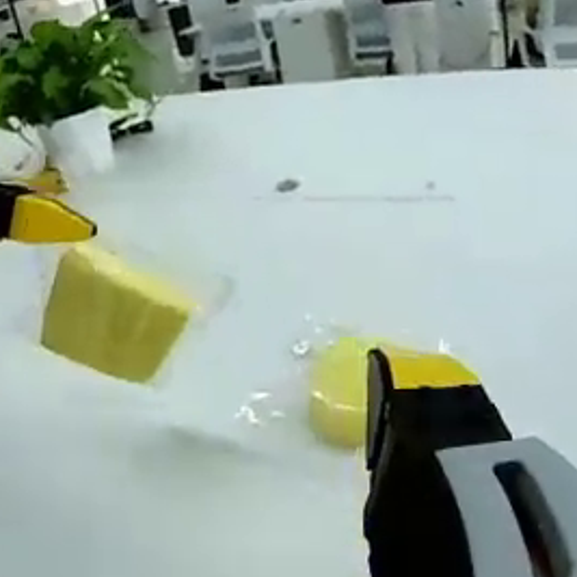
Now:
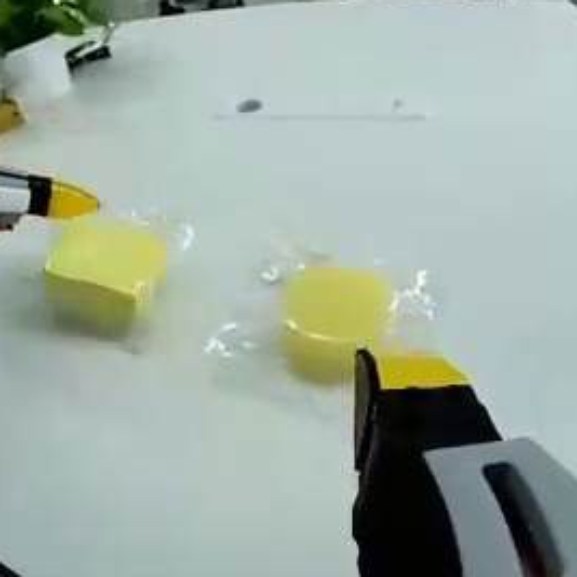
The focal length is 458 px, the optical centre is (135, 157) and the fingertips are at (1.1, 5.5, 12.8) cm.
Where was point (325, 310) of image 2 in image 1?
[352, 380]
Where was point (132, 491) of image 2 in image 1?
[152, 543]
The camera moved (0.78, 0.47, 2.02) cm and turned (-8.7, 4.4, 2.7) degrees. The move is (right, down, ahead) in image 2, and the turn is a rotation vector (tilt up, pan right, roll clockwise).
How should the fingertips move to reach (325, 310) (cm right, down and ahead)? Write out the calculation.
Same point in image 1: (352, 380)
Lens distortion: too large to triangulate
Depth ≈ 26.7 cm
Right of the camera ≈ 12.3 cm
Down from the camera ≈ 9.9 cm
Offset = (right, down, depth) - fingertips = (12.3, 9.9, 26.7) - (1.1, 5.5, 12.8) = (11.2, 4.4, 13.9) cm
Would closing now pinch that exact spot? no
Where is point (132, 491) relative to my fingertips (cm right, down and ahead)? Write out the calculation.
Same point in image 1: (152, 543)
Lens distortion: too large to triangulate
Depth ≈ 22.9 cm
Right of the camera ≈ -0.1 cm
Down from the camera ≈ 20.9 cm
Offset = (right, down, depth) - fingertips = (-0.1, 20.9, 22.9) - (1.1, 5.5, 12.8) = (-1.2, 15.4, 10.1) cm
Would closing now pinch that exact spot? no
